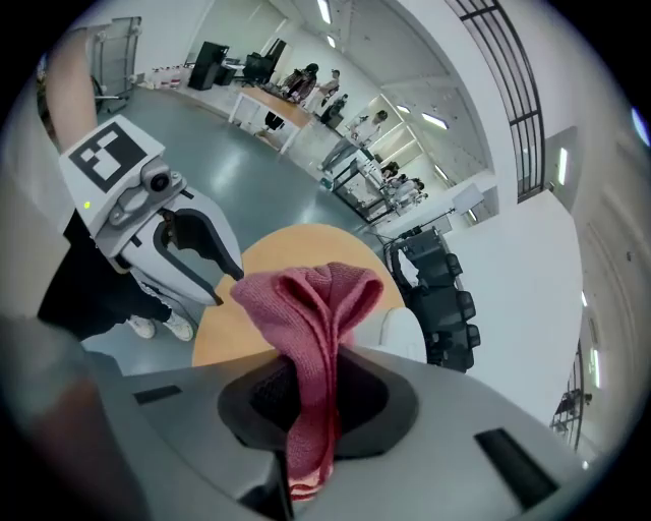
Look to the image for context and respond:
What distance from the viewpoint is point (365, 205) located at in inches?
115.14

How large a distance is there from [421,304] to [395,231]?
1.562 m

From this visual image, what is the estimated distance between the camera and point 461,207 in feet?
5.246

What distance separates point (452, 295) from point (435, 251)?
0.839m

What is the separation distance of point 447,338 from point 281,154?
12.139 ft

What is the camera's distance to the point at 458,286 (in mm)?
1817

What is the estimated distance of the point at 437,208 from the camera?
2.238m

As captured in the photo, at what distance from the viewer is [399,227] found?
2.752 meters

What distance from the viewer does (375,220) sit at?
9.171 ft

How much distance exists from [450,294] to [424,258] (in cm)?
79.8

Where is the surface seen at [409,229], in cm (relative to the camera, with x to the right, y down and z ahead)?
(167.9, -72.2, 270.8)

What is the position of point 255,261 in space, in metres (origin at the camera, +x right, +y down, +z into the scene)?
(-0.166, -0.014, 0.365)

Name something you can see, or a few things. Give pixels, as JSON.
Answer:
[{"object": "cloth", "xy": [310, 306]}]

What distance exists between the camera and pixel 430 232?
2.306 meters

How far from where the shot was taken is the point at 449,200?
208.2cm
